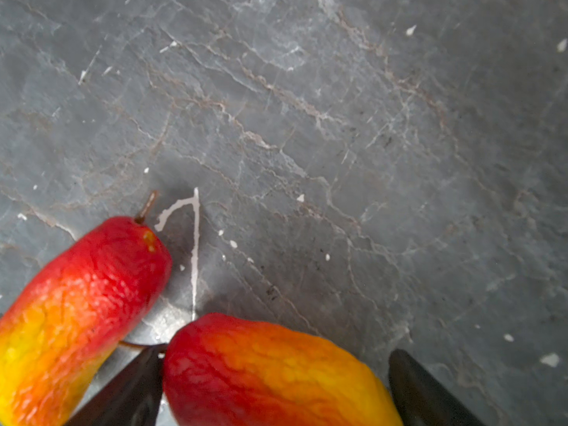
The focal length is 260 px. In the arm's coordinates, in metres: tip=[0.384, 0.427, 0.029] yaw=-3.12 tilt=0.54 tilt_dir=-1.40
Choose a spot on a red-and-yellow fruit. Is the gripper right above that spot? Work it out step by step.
Red-and-yellow fruit: at (259, 383)
Where the gripper would land: (277, 359)
Offset right in the picture ≈ -0.003 m
Offset up in the picture ≈ 0.005 m (measured parallel to the ground, though from here the point appears below the landing spot)
Picture right, in the arm's axes = (cos(yaw), sin(yaw)) = (cos(-3.12), sin(-3.12)) = (-1.000, -0.022)
Picture up, in the arm's axes = (-sin(yaw), cos(yaw)) = (0.022, -1.000)
Move = offset right · picture right + offset up · picture up = -0.003 · (-1.000, -0.022) + 0.005 · (0.022, -1.000) = (0.003, -0.005) m
Target = tip + move = (0.384, 0.427) + (0.003, -0.005) = (0.387, 0.422) m
Length of the move = √(0.003² + (-0.005)²) = 0.006 m
Lined up (within 0.02 m)? 0.006 < 0.02, so yes
